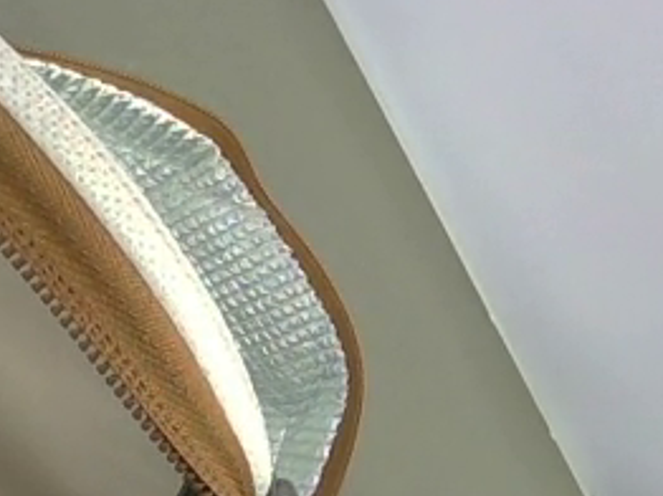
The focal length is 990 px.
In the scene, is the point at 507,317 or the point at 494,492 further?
the point at 507,317

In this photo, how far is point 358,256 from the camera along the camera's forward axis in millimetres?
590

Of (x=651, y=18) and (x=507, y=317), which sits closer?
(x=651, y=18)

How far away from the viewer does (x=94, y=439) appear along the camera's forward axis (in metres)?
0.14

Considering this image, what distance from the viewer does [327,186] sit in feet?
1.92

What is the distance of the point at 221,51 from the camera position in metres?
0.55

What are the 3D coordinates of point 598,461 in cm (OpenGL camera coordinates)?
(20.6, -16.7, -77.3)

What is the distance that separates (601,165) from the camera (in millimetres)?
664

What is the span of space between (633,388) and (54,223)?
67.9 centimetres

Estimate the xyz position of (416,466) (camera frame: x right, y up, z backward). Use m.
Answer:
(0.049, -0.128, -0.575)

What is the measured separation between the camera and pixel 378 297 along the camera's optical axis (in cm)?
59.2

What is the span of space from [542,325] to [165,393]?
2.109ft

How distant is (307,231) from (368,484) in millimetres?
145

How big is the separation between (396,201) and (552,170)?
0.12m

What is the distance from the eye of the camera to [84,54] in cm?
47.7

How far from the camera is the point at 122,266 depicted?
0.11 meters

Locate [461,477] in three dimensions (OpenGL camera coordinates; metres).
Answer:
(0.080, -0.141, -0.607)

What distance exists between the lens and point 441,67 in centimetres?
68.2

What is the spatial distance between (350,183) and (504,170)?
14.0cm
